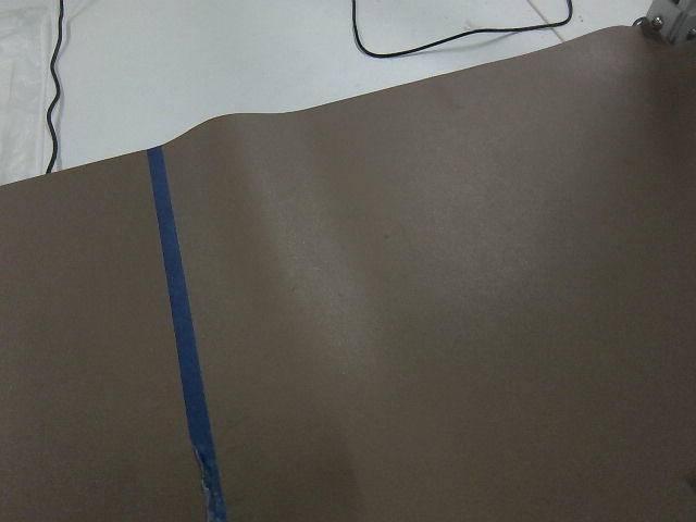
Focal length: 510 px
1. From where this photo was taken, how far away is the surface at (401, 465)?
roughly 229 millimetres
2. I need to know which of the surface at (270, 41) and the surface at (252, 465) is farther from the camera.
the surface at (270, 41)
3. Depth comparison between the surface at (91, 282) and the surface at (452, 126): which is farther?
the surface at (452, 126)
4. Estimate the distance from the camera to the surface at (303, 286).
roughly 278 millimetres
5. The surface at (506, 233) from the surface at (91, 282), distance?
roughly 237 millimetres
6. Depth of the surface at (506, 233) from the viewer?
roughly 291 millimetres
